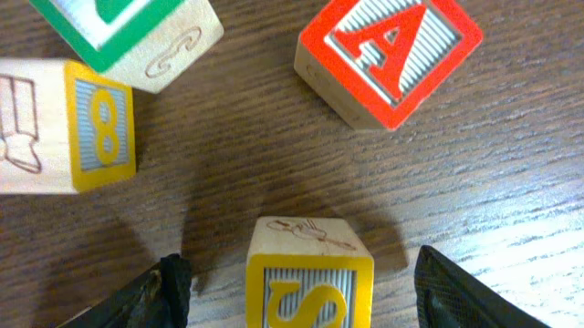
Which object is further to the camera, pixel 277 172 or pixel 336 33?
pixel 277 172

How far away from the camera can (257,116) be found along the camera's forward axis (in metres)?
0.097

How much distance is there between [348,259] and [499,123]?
2.88 inches

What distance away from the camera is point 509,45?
0.097m

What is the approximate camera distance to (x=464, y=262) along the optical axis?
4.08 inches

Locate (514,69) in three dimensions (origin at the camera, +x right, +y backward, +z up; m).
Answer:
(0.074, -0.098, 0.032)

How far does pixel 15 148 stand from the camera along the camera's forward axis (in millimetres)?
66

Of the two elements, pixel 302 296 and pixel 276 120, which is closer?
pixel 302 296

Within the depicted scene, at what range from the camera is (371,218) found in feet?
0.333

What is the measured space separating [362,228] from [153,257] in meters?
0.072

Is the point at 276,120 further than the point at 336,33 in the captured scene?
Yes

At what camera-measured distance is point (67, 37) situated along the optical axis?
6.4 cm

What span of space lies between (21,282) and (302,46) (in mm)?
121

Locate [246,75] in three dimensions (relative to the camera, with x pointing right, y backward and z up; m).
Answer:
(-0.015, -0.095, 0.029)

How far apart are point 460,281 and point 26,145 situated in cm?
10.6

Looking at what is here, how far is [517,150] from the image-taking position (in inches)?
3.94

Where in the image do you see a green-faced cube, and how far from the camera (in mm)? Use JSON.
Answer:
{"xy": [137, 26], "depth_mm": 64}

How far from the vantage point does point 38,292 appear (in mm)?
101
